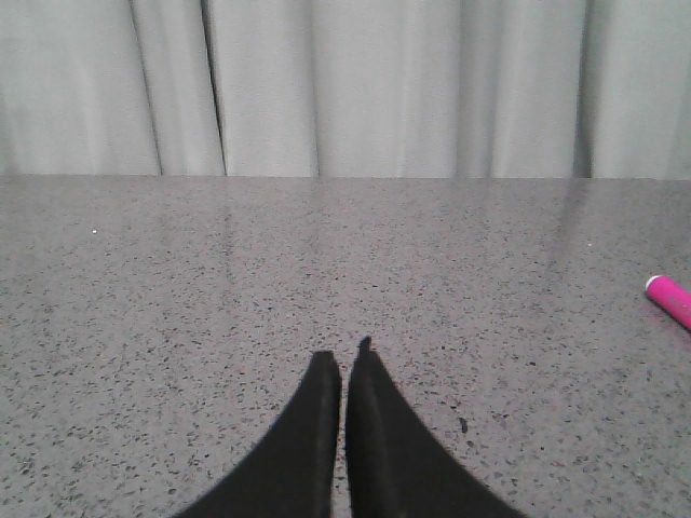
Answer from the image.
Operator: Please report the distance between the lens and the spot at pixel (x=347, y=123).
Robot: around 61.3 centimetres
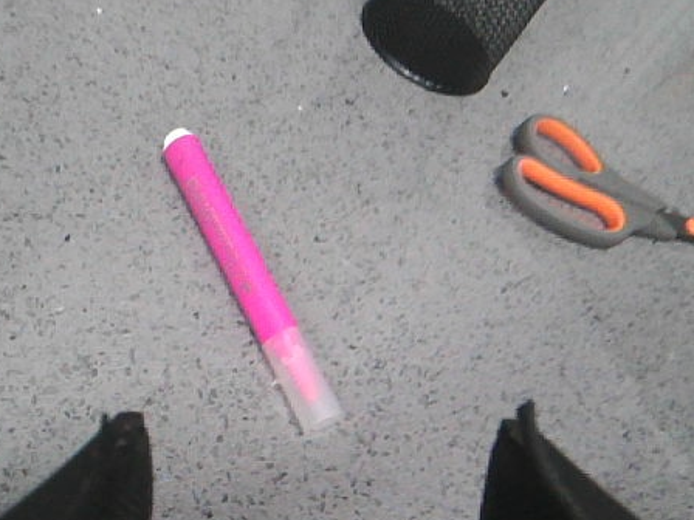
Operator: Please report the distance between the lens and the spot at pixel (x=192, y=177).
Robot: around 29.1 centimetres
